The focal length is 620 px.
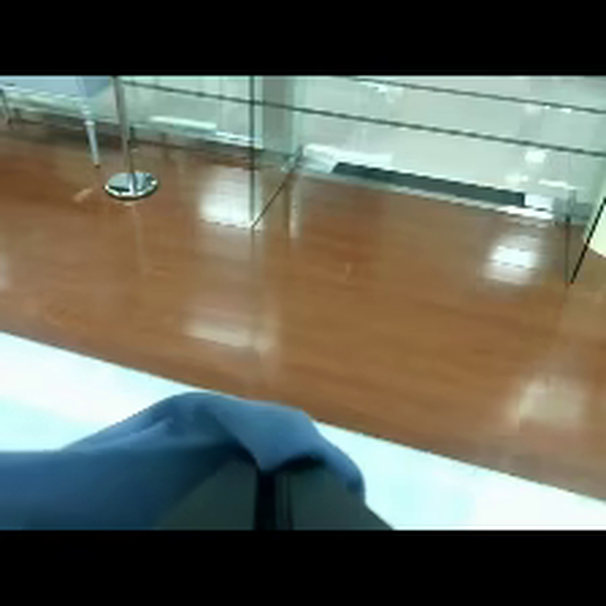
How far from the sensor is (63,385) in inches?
38.20

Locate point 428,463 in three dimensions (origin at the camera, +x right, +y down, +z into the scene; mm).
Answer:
(235, 180, 878)

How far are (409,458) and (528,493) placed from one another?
0.16 m

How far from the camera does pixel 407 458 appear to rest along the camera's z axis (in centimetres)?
88.3

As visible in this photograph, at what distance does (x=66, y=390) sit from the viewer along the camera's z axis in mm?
963

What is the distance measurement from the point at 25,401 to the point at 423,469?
0.60 meters

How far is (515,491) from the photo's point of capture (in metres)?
0.85

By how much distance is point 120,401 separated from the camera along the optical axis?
0.95m

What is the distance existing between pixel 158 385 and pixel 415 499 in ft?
1.38

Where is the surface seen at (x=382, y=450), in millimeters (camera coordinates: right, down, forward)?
(173, 164, 894)

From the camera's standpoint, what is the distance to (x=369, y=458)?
0.88 meters

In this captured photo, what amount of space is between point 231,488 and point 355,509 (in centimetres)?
3.1

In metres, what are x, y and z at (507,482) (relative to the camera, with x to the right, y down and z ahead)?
(0.338, 0.203, 0.859)

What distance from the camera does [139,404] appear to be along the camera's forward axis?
947 mm

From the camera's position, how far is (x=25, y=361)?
1.01m

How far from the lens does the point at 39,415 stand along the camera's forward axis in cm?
92.4
